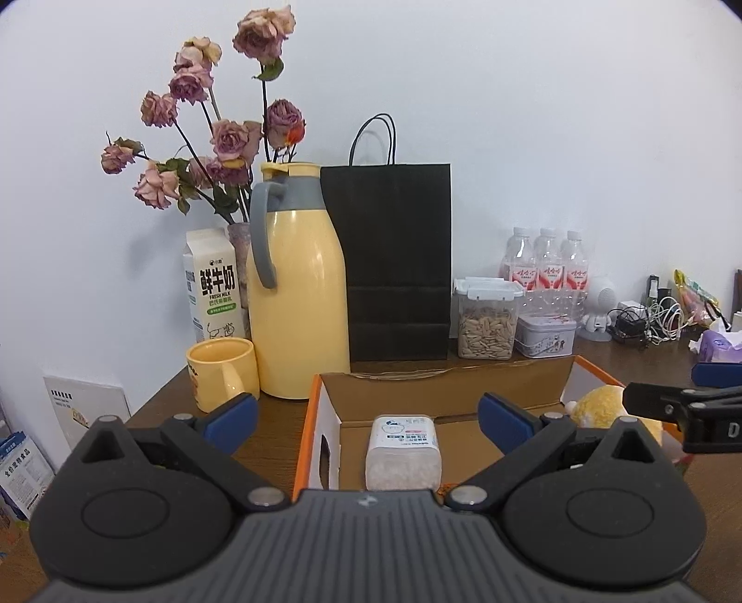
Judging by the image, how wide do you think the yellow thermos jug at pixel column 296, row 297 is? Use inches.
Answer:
Best guess: 5.2 in.
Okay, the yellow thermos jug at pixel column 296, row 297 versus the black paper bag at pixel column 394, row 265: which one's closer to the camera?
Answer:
The yellow thermos jug is the nearer one.
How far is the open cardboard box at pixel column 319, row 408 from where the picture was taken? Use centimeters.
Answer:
About 32.0 cm.
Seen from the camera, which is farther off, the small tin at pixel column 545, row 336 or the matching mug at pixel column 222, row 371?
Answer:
The small tin, it's more distant.
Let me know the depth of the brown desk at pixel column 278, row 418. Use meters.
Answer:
The depth is 0.412 m.
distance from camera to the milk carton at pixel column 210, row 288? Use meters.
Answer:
The depth is 0.503 m.
